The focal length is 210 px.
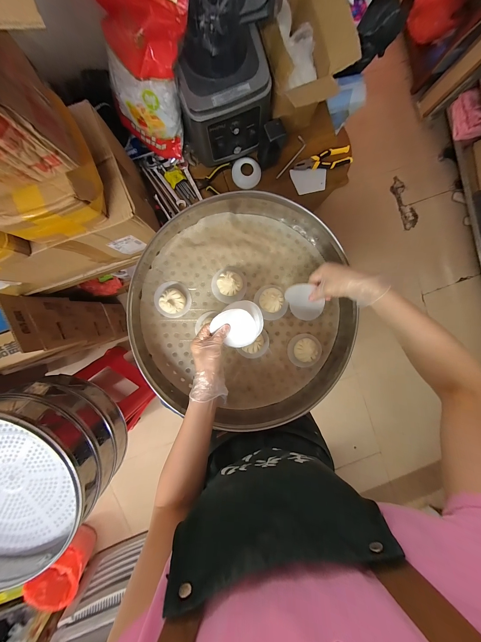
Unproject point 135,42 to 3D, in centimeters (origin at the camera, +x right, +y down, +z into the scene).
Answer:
(-20.6, -54.7, 42.2)

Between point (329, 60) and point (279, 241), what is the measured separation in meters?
0.489

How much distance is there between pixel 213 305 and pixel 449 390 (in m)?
0.460

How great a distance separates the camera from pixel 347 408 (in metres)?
1.493

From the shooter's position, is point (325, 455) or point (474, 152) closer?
point (325, 455)

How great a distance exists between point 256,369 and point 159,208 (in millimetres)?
592

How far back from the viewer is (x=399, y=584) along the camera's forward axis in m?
0.183

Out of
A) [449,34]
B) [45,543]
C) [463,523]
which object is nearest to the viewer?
[463,523]

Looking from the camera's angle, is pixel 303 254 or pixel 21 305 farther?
pixel 21 305

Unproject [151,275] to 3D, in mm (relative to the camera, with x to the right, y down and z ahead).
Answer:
(-215, -109, 514)

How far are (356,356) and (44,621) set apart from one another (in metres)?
2.360

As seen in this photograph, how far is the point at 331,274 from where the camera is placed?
0.399 meters

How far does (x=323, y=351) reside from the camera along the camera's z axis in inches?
22.45

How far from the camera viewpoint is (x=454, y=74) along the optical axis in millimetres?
1134

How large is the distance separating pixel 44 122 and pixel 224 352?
19.81 inches

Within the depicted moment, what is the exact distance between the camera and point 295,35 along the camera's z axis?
576mm

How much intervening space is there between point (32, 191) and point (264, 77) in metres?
0.558

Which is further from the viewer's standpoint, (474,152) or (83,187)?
(474,152)

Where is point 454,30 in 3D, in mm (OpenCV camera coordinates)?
(1142, -1547, 1146)

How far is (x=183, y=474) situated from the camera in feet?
1.194

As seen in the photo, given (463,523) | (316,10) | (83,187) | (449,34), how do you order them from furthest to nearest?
(449,34)
(316,10)
(83,187)
(463,523)

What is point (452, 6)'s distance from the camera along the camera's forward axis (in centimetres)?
107.3

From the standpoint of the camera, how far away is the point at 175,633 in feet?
0.603
